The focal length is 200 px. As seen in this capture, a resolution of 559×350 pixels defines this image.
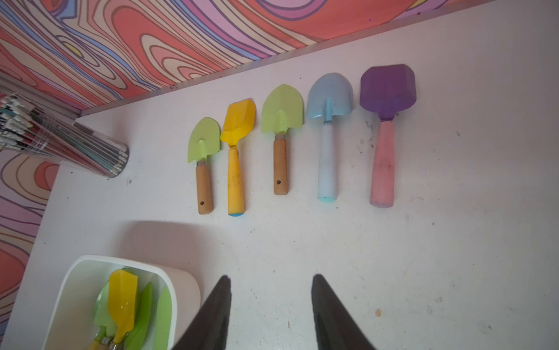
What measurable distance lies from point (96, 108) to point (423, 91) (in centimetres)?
82.1

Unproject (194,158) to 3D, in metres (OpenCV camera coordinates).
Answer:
(-0.142, -0.029, 0.368)

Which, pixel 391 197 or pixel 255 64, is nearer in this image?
pixel 391 197

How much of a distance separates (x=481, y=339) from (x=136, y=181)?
1.885 ft

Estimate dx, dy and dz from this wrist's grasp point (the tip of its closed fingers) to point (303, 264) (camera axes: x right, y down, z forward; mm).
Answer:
(46, 64, 174)

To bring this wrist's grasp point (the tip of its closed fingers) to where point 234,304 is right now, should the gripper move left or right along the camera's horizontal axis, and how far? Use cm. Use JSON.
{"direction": "left", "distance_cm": 5.2}

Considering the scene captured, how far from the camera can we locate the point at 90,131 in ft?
1.349

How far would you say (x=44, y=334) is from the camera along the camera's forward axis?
40.7 centimetres

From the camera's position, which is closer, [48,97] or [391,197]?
[391,197]

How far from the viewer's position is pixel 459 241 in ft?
0.720

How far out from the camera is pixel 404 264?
231 mm

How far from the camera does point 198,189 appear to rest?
33.8 cm

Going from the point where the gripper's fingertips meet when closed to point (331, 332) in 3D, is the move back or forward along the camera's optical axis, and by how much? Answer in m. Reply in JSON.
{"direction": "back", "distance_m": 0.026}

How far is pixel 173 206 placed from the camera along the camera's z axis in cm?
37.5

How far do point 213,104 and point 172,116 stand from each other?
0.357 ft

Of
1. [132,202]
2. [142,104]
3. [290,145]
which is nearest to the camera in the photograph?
[290,145]

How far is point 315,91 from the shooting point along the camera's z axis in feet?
1.062

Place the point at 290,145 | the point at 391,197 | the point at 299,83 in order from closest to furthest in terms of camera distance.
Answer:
the point at 391,197, the point at 290,145, the point at 299,83

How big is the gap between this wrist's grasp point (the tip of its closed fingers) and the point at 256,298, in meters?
0.217

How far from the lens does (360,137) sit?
290mm

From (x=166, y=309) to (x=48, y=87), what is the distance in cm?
66.6

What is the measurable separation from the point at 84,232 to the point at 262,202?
43.8cm

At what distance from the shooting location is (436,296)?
0.703 ft

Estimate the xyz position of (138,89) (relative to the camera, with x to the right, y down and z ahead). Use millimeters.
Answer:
(-355, -214, 530)

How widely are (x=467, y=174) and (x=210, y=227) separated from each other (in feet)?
1.191

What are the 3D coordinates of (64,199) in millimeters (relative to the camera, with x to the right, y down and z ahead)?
(-533, 59, 507)

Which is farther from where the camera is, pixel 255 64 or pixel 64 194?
pixel 64 194
